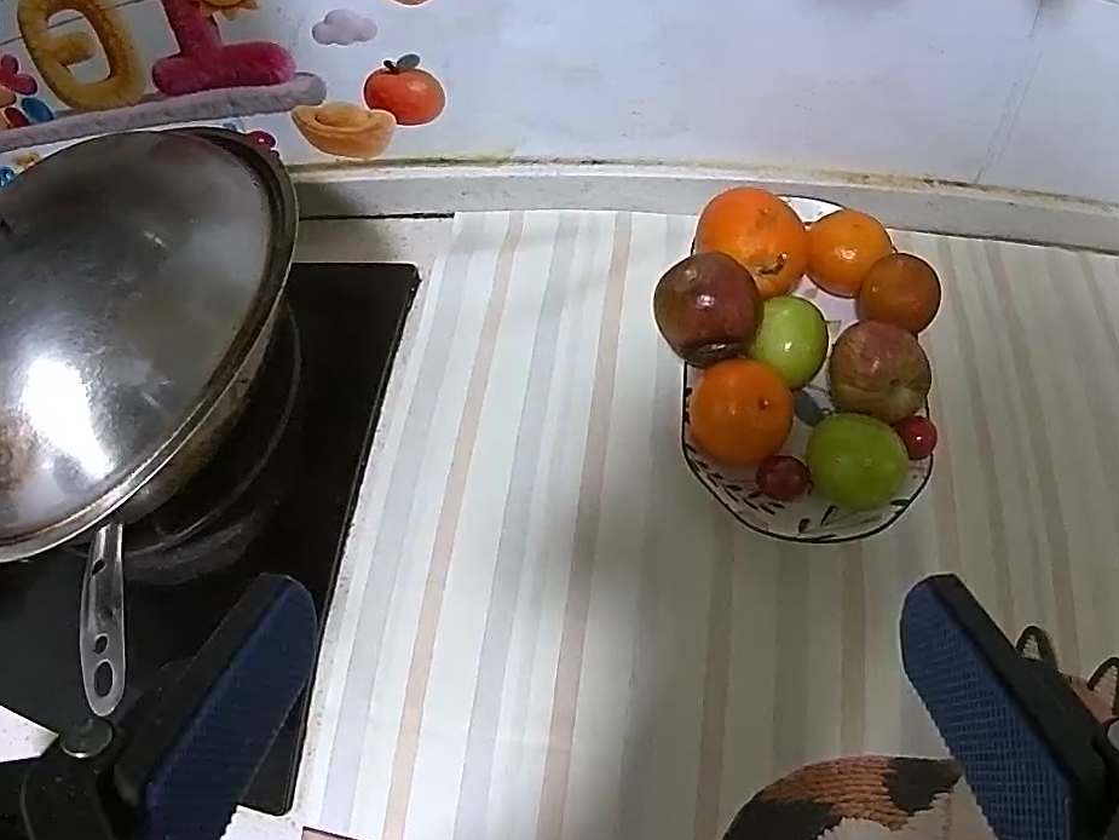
Q1. If someone blew on the green apple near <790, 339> from the side facing the middle of the photo, which way would it drift in the image, left or right?
A1. right

Q2. If the small orange near <743, 404> is the target, which direction of camera turn would correct the aim, left or right?
A2. right

